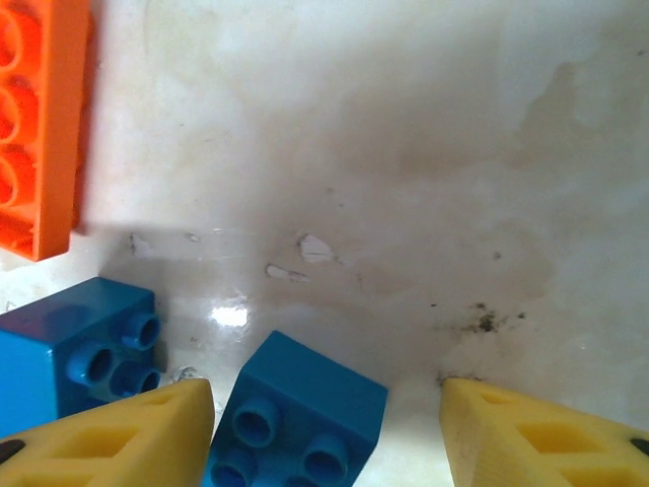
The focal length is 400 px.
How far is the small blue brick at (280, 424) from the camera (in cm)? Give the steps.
Actual size ~ 3.2 cm
Endpoints: (228, 404), (367, 459)
Apparent size = sqrt((367 - 228)**2 + (459 - 404)**2) = 149 px
Depth = focal length * actual size / apparent size = 400 * 3.2 / 149 = 8.6 cm
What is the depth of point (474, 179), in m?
0.080
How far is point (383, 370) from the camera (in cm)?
9.6
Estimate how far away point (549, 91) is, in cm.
7.3
